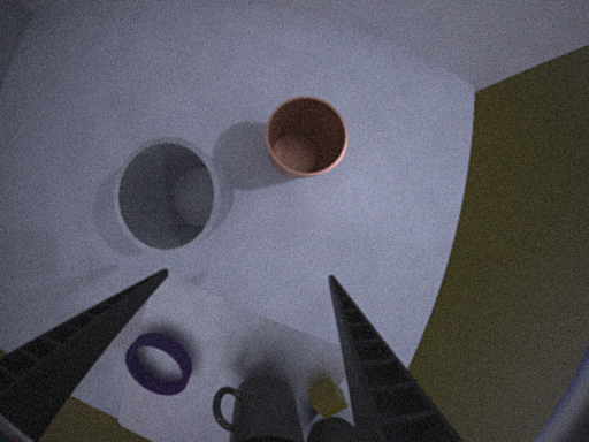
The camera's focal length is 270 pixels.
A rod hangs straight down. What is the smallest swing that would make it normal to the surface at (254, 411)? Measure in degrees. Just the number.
89
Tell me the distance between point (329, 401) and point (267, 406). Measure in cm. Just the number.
8.8
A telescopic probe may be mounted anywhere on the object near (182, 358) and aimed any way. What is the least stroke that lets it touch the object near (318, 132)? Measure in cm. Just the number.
25.0
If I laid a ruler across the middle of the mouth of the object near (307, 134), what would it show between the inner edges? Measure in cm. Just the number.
6.1
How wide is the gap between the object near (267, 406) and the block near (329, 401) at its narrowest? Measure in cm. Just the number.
1.8
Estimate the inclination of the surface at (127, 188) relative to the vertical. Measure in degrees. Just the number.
0
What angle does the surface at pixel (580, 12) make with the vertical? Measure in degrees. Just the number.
0
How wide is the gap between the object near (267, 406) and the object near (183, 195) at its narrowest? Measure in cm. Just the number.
18.8
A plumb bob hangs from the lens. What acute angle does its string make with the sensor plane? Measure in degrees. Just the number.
82
